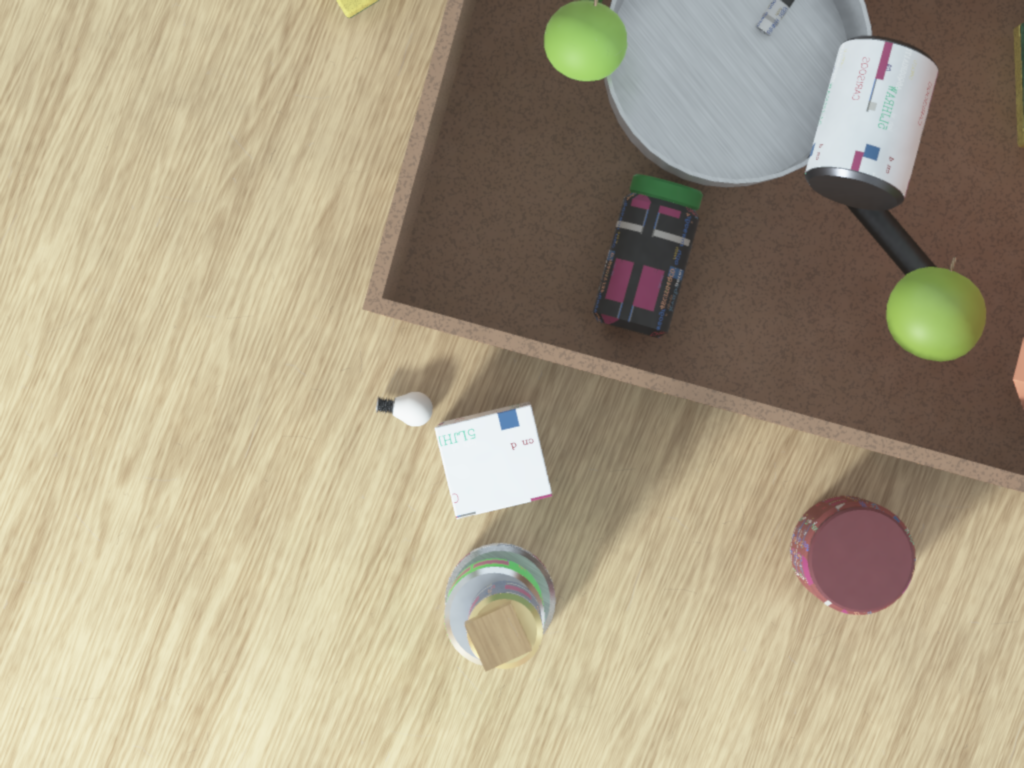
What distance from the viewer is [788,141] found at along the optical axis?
257.4 centimetres

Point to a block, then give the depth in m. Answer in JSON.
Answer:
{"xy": [498, 636], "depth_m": 2.270}

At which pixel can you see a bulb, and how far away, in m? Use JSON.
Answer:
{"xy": [407, 408], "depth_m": 2.558}

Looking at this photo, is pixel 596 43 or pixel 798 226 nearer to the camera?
pixel 596 43

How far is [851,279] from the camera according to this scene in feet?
8.462

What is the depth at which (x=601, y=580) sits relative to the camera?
2.584m

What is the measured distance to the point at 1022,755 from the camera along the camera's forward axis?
101.79 inches

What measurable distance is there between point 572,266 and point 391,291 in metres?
0.160

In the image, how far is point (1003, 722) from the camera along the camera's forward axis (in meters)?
2.585

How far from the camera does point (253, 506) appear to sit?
2.584 m

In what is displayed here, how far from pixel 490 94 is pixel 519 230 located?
0.108 m

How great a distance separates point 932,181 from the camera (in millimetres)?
2579

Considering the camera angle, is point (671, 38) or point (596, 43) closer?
point (596, 43)

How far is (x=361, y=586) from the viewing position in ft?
8.478

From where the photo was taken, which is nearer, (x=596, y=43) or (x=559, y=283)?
(x=596, y=43)

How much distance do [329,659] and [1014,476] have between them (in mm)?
567

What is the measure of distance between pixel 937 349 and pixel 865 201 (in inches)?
4.86

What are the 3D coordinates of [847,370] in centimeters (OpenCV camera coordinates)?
(26.1, -1.0, 258.0)

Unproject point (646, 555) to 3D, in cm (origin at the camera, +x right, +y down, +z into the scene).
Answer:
(10.5, 13.4, 258.4)
